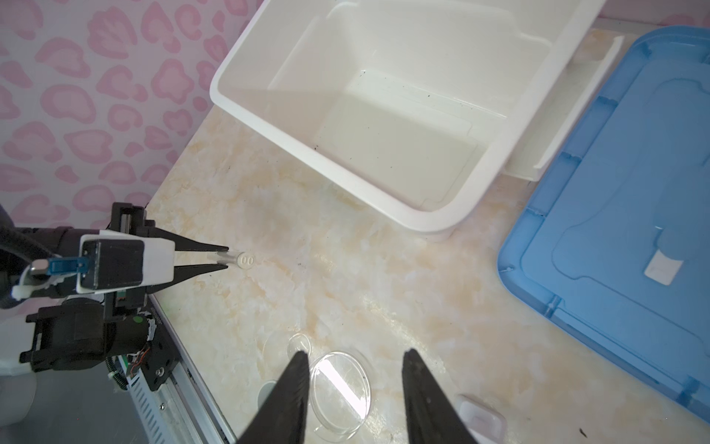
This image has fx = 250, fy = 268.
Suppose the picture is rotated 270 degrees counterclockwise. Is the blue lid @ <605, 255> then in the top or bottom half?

Bottom.

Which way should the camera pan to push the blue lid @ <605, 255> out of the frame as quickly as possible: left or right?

Left.

